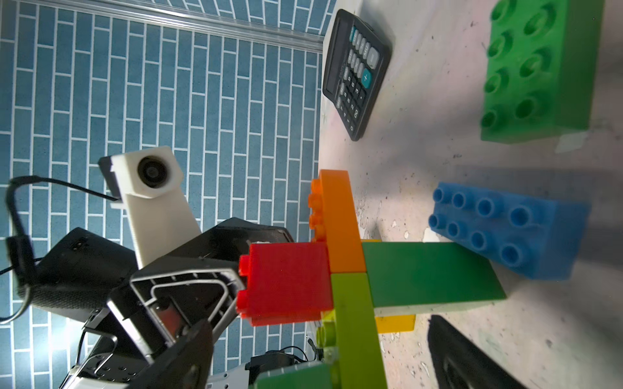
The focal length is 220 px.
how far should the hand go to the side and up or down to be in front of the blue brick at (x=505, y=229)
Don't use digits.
Right by three inches and up by one inch
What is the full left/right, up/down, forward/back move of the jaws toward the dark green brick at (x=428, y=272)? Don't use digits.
Right by two inches, up by zero inches and forward by one inch
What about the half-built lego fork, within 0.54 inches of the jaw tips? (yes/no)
No
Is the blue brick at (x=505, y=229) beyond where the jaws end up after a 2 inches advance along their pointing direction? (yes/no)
No
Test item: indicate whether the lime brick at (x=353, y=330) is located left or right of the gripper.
Right
